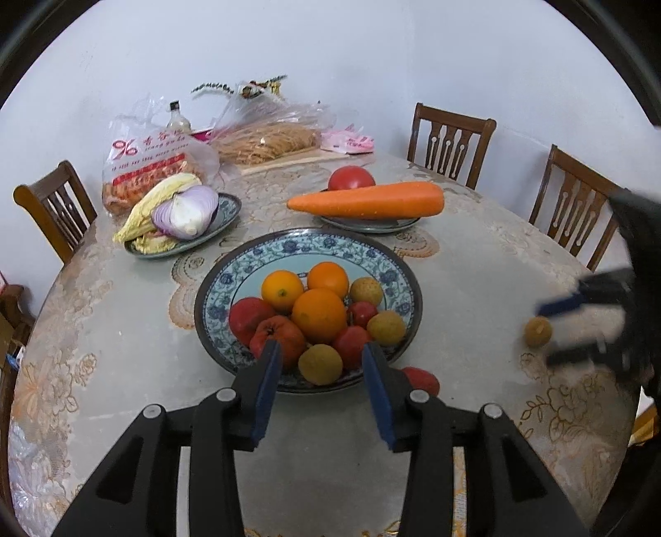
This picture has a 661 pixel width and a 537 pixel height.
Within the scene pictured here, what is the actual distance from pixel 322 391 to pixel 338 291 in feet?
0.24

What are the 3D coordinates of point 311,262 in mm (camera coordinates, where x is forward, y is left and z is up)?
(239, 8, 18)

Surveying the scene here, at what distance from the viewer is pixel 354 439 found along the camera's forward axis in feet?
0.40

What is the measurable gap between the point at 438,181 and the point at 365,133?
94.0 centimetres

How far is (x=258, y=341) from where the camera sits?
13.4cm

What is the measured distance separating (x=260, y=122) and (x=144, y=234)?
464 millimetres

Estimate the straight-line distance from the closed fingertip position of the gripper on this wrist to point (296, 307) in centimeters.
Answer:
3.5

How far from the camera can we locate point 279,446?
0.394 feet

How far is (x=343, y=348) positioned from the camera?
143 mm

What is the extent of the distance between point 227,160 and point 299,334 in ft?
1.85

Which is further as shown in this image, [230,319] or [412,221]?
[412,221]

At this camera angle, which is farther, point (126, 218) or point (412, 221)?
point (126, 218)

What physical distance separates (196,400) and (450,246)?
297mm

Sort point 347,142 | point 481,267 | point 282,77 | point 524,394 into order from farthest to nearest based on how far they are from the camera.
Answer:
point 282,77, point 347,142, point 481,267, point 524,394

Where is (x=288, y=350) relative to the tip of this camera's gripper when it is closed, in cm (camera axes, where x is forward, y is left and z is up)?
(0.4, 1.7, -0.2)

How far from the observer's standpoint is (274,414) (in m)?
0.14

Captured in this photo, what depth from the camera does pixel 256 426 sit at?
6.8 centimetres

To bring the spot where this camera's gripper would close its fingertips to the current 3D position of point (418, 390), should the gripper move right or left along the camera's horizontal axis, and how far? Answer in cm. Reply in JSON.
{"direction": "right", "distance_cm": 3.4}

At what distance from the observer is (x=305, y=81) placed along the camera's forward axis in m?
0.89

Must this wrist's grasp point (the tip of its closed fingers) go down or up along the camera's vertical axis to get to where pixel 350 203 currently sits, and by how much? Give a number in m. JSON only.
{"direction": "up", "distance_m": 0.121}

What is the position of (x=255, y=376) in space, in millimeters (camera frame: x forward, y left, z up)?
(88, 24, -35)

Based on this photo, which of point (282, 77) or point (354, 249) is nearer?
point (354, 249)

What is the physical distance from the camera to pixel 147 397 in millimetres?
135

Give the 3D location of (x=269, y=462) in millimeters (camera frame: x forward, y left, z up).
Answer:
(112, 28, -100)

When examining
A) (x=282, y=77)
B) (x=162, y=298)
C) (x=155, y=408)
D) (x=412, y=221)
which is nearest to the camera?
(x=155, y=408)

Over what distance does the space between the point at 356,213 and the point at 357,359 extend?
0.18 m

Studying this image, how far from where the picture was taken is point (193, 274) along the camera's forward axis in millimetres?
239
